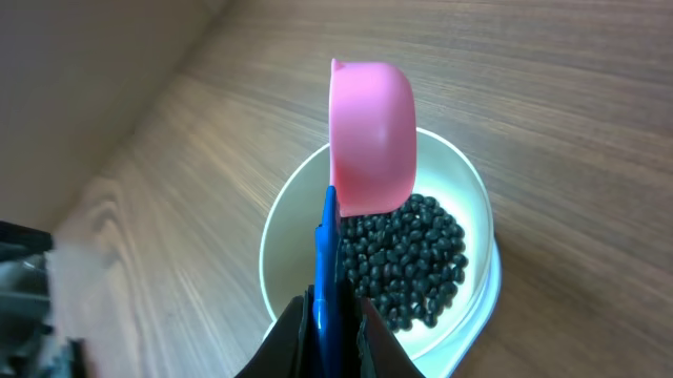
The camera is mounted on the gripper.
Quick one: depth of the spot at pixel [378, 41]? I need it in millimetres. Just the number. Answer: 460
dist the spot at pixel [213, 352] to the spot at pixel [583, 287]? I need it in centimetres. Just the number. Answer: 36.2
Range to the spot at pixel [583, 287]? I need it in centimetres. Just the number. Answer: 23.3
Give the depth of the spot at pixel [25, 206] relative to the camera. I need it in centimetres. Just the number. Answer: 76.1
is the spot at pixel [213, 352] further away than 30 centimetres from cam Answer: yes
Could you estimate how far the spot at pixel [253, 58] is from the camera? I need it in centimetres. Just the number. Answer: 62.7
